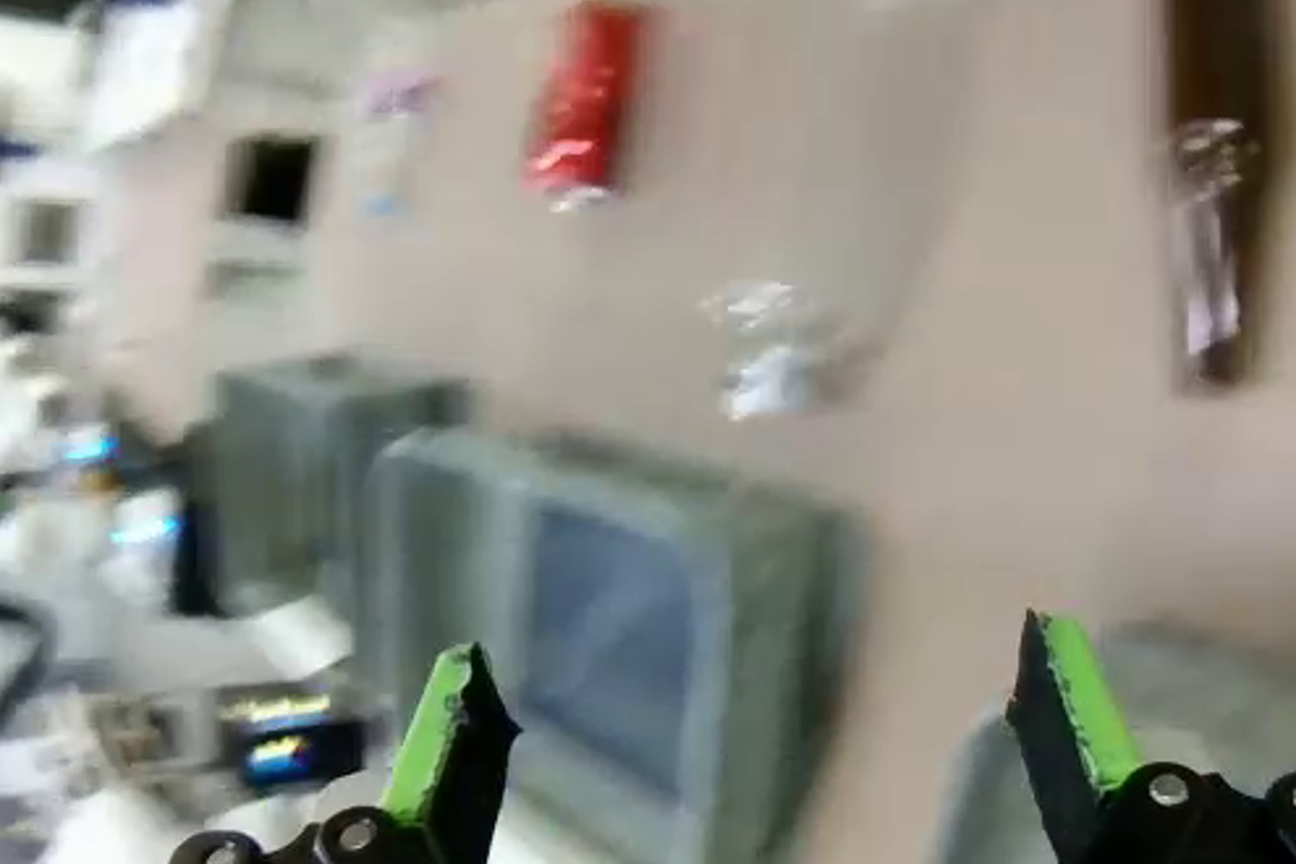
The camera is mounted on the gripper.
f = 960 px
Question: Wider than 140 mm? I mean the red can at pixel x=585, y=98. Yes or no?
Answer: No

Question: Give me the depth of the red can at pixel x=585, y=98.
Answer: 55.7 cm

